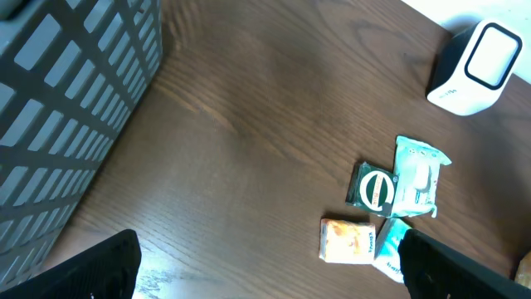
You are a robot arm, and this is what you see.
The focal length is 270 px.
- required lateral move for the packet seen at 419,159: right
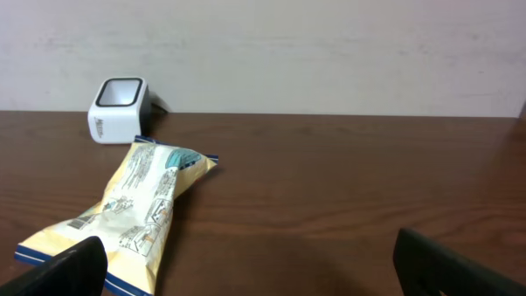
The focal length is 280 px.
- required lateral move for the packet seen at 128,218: left
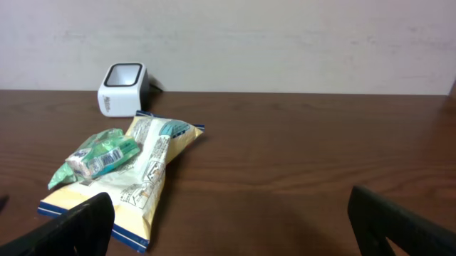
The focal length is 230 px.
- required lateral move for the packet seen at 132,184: left
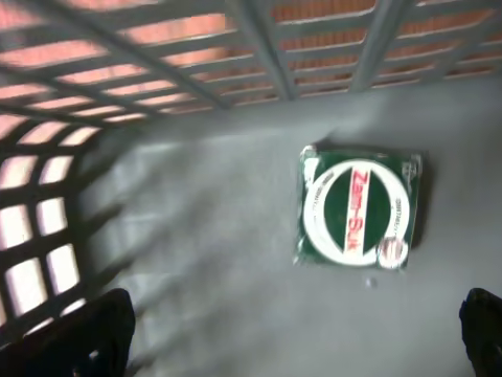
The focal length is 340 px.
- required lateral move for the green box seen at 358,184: right
